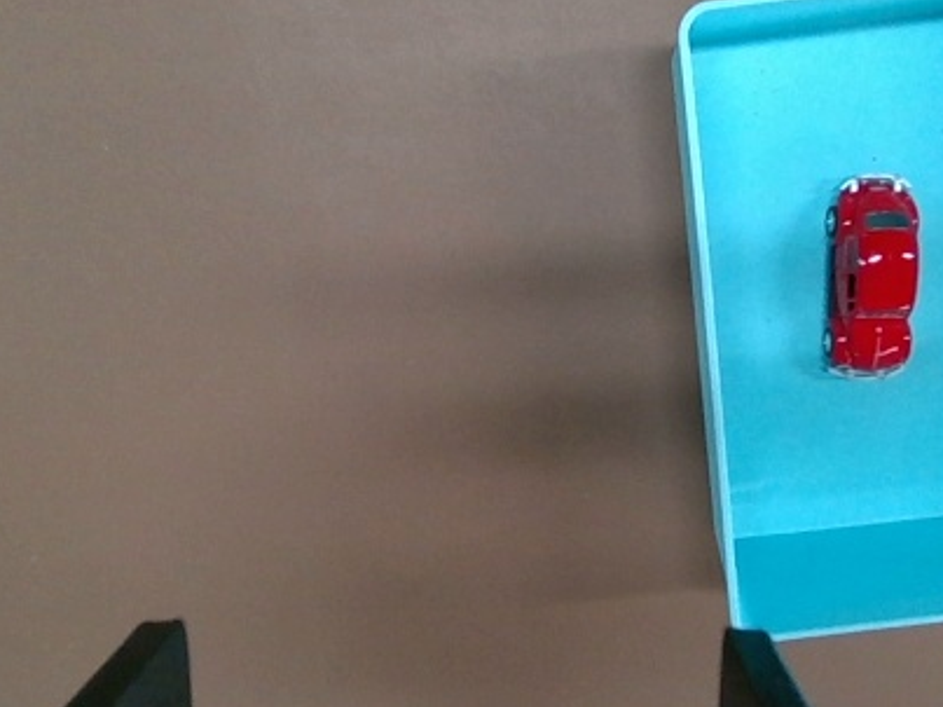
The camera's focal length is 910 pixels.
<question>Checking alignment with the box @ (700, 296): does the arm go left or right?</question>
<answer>Should be right.</answer>
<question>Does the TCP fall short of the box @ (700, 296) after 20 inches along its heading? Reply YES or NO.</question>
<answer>NO</answer>
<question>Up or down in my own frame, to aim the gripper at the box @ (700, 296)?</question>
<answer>It's up.</answer>
